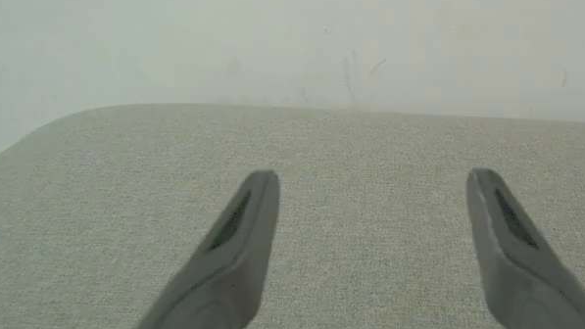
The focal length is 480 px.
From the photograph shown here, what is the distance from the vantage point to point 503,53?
53.1 centimetres

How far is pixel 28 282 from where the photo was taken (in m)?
0.304

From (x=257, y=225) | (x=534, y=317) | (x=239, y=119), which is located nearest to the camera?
(x=534, y=317)

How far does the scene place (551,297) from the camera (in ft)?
0.221

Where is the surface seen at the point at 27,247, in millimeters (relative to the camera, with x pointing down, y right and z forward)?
(49, -158, 332)

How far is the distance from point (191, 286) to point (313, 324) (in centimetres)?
18.0

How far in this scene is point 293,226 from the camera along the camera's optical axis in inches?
12.22

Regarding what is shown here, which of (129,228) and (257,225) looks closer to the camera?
(257,225)

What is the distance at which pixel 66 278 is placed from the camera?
0.302 m

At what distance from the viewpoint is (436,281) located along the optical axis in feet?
0.843

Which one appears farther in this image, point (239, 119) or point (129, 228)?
point (239, 119)

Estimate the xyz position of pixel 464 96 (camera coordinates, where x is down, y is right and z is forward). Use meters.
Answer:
(-0.083, 0.211, 0.574)

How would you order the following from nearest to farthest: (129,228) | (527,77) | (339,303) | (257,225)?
1. (257,225)
2. (339,303)
3. (129,228)
4. (527,77)

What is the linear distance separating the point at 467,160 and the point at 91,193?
0.274 metres

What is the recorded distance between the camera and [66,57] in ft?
2.216

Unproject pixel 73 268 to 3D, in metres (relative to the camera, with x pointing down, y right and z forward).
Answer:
(0.058, -0.122, 0.308)

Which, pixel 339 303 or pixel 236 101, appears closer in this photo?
pixel 339 303

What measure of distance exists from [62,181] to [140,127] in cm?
9.0

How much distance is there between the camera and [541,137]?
0.384m

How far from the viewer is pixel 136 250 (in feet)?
1.030

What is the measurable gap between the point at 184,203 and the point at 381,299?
0.157 metres

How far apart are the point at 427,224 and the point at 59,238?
0.746 ft

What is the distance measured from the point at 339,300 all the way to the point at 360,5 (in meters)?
0.383
